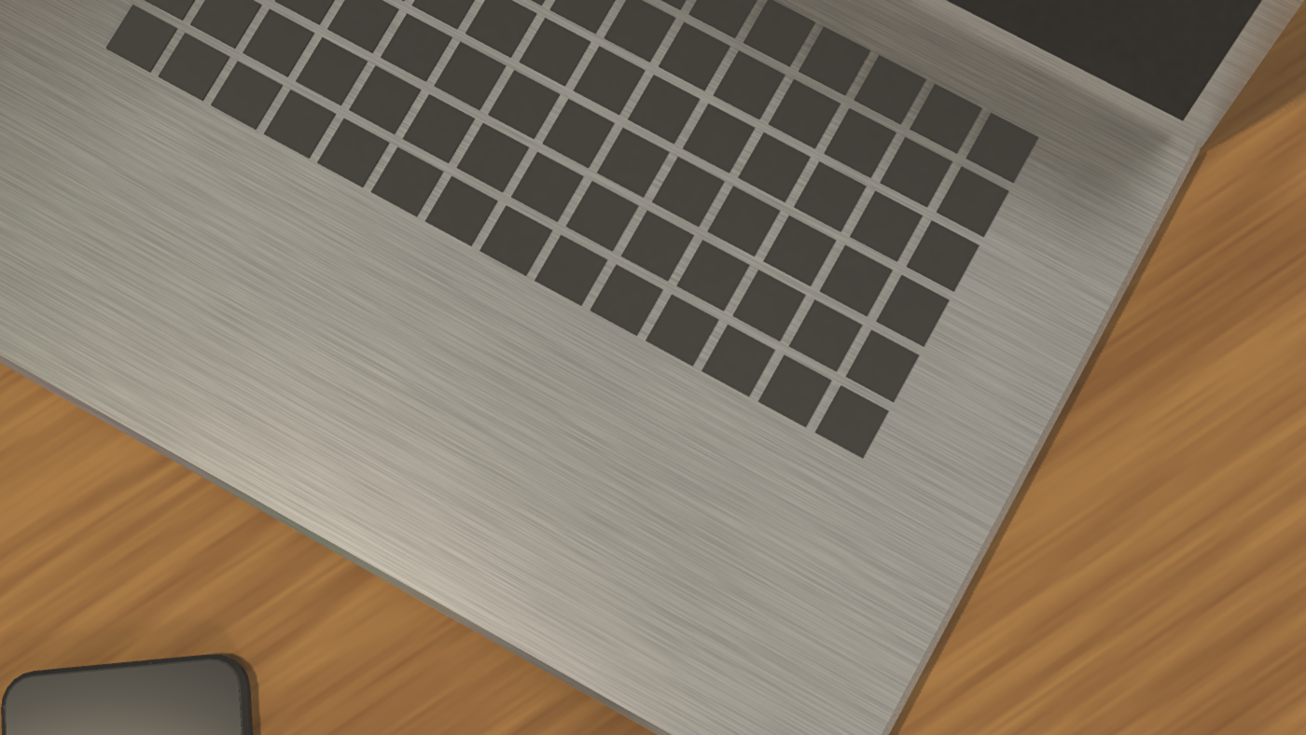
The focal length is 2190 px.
**Question:** Please report the distance between the lens and the surface at (958, 111). In cm, please. Round it.
**Answer:** Approx. 66 centimeters.

**Question:** how far between the surface at (958, 111) and the surface at (881, 245)
In cm, please. Round it.
**Answer:** Approx. 5 centimeters.

**Question:** Could you estimate how far the surface at (650, 455) is from the camera? In cm, please. Round it.
**Answer:** Approx. 64 centimeters.

**Question:** Distance of the surface at (234, 108) relative to the surface at (711, 672)? In cm, please. Round it.
**Answer:** Approx. 22 centimeters.

**Question:** What is the depth value of the surface at (271, 705)? In cm, please. Round it.
**Answer:** Approx. 65 centimeters.

**Question:** What is the distance between the camera and the surface at (234, 108)? In cm, please. Round it.
**Answer:** Approx. 67 centimeters.

